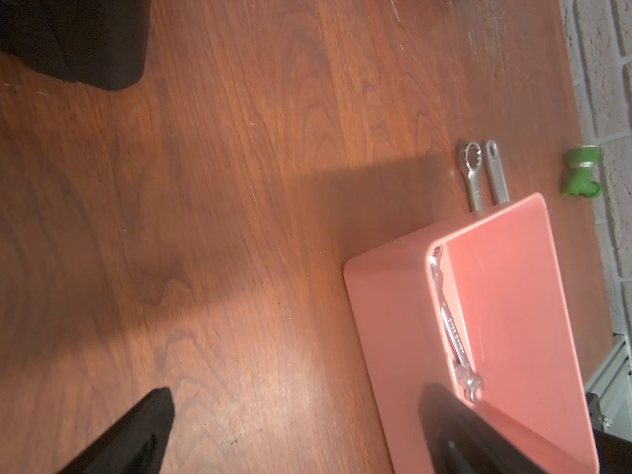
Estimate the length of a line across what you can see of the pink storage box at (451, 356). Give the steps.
True span ≈ 17.1 cm
Endpoints: (369, 373), (571, 332)
Span in pixels = √((571 − 369)² + (373 − 332)²) = 206 px
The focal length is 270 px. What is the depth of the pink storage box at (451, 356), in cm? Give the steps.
Distance = focal length × true span / span in pixels = 270 × 17.1 / 206 = 22.4 cm
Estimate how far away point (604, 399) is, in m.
0.452
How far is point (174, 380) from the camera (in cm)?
15.1
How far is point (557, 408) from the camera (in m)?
0.231
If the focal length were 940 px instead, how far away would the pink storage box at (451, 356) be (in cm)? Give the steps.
Distance = focal length × true span / span in pixels = 940 × 17.1 / 206 = 78.0 cm
